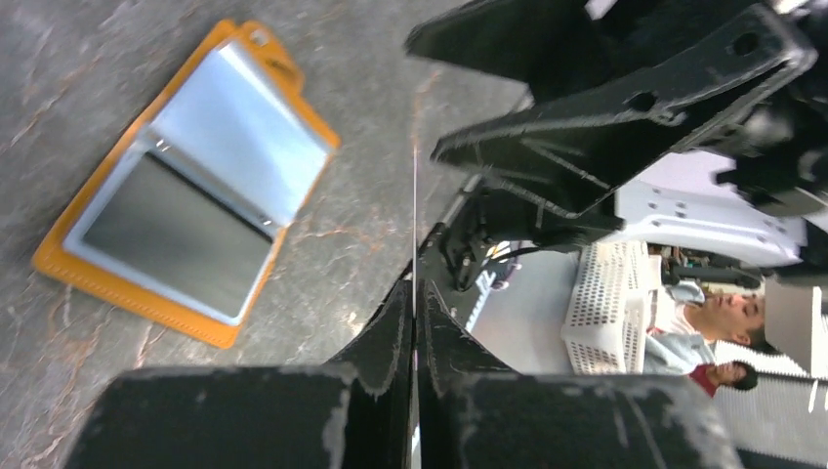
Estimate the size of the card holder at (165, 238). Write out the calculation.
Physical size: about 17.6 cm
Opposite edges: (128, 310), (273, 36)
Size in pixels = sqrt((273 - 128)^2 + (310 - 36)^2) = 310 px
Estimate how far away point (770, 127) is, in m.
0.18
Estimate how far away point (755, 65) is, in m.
0.13
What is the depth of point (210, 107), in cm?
22.3
